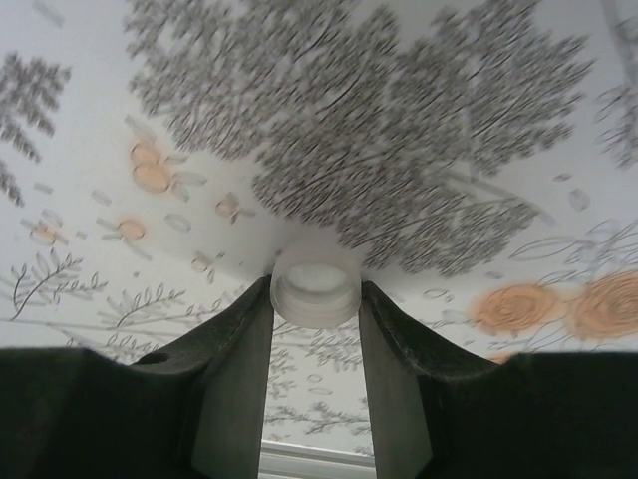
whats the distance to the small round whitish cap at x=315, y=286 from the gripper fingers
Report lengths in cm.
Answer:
0.2
